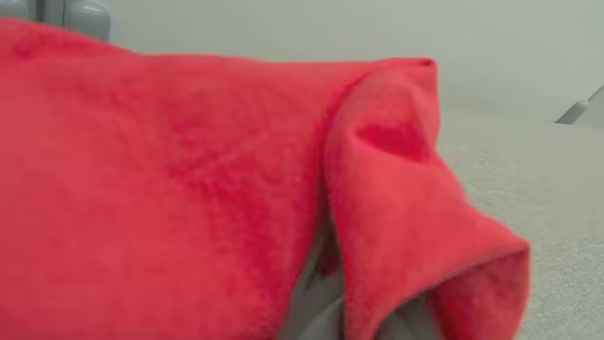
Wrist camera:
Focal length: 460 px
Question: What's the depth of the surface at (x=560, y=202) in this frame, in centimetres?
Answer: About 33.5 centimetres

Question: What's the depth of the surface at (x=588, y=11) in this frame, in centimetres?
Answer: About 71.3 centimetres

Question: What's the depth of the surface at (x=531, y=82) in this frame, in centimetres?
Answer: About 82.6 centimetres

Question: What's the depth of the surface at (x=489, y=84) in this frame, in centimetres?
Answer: About 79.2 centimetres

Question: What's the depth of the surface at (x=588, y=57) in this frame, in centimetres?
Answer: About 81.7 centimetres

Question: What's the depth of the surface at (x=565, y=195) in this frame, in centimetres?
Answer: About 34.7 centimetres

